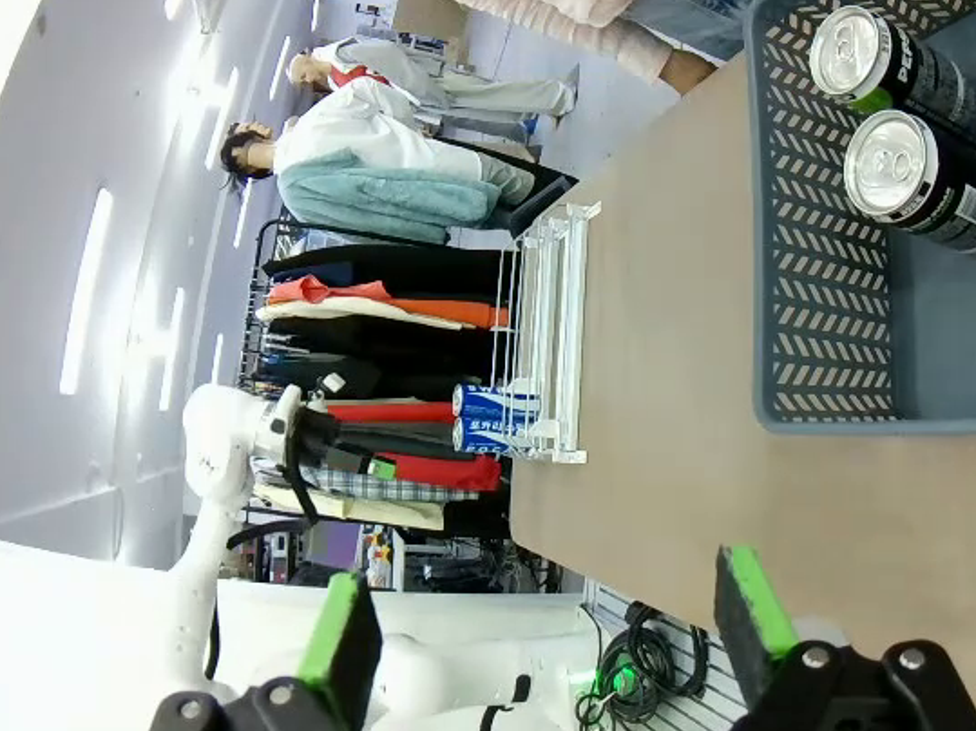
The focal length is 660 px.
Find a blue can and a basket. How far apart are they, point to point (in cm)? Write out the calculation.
Blue can: at (473, 400), depth ≈ 100.3 cm
Basket: at (888, 332), depth ≈ 43.1 cm
Gap in the image plane ≈ 38.0 cm
Depth gap = 100.3 - 43.1 = 57.2 cm
Distance = √(gap in the image plane² + depth gap²) = √(38.0² + 57.2²) = 68.7 cm
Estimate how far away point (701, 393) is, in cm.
65.3
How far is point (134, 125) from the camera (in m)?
3.117
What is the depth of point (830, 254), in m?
0.413
